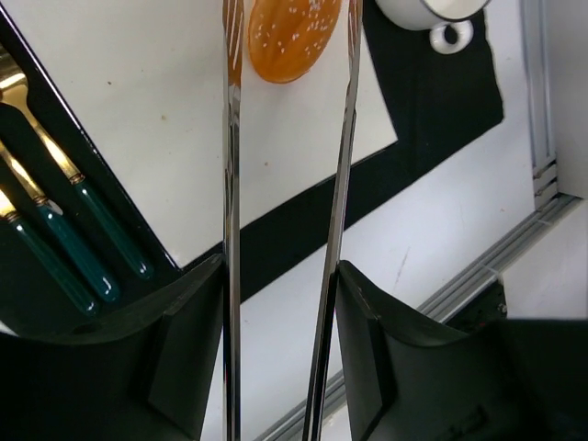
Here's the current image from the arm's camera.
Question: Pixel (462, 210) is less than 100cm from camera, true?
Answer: Yes

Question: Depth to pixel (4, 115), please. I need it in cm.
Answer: 20.3

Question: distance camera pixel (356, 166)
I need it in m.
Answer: 0.320

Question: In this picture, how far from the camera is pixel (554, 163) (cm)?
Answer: 49.2

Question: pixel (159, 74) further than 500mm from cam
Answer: No

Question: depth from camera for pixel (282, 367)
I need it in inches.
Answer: 14.6

